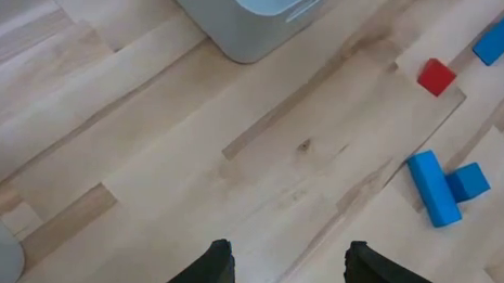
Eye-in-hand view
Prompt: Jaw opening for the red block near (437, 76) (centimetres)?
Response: 3.3 cm.

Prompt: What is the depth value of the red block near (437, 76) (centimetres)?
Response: 39.1 cm.

